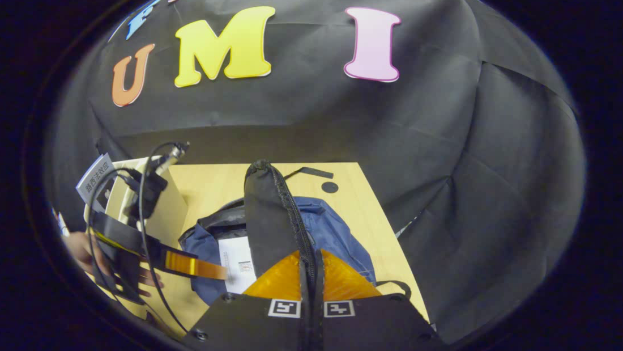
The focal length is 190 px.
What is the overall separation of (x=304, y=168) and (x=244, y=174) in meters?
0.227

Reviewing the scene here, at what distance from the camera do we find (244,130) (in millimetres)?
590

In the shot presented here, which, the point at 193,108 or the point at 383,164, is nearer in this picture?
the point at 193,108

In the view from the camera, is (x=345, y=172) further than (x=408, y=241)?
No

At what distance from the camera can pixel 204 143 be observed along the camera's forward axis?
0.616m

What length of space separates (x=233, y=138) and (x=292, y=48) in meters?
0.394

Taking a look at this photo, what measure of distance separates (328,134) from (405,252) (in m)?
0.889

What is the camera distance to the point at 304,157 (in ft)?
2.334

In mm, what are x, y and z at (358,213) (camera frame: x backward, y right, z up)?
(-535, 142, -126)

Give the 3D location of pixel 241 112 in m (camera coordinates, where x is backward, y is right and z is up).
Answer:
(-0.548, -0.225, 0.236)

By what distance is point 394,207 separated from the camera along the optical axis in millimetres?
840

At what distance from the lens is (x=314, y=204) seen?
0.469 m

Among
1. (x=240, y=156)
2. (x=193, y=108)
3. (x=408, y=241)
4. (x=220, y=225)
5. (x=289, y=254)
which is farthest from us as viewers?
(x=408, y=241)

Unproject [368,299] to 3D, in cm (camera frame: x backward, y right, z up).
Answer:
(-6.4, 2.6, -6.3)

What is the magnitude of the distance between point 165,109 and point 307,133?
0.566m

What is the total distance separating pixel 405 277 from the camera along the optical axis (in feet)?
1.145

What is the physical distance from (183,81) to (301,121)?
45.6 centimetres

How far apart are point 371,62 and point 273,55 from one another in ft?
0.935

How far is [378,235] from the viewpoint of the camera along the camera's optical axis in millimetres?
466

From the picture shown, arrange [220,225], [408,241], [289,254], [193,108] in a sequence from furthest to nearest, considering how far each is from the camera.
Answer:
[408,241], [193,108], [220,225], [289,254]

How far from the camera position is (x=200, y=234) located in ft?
1.207

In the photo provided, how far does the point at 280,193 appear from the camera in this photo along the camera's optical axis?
0.550 ft
